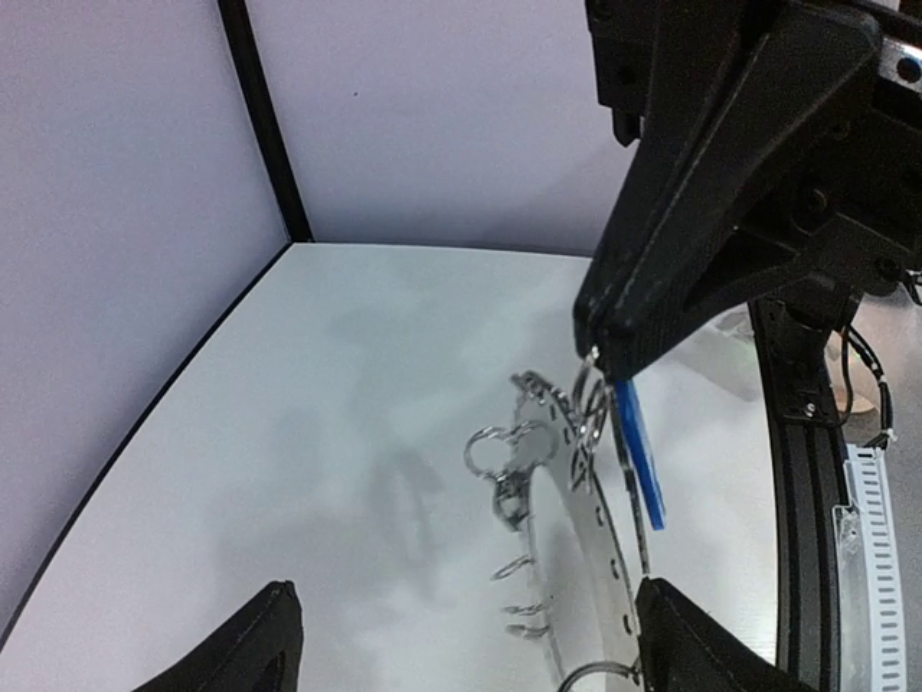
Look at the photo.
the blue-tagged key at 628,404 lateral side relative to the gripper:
right
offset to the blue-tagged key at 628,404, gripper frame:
right by 28 mm, up by 45 mm and forward by 8 mm
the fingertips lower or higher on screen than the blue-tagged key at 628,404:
lower
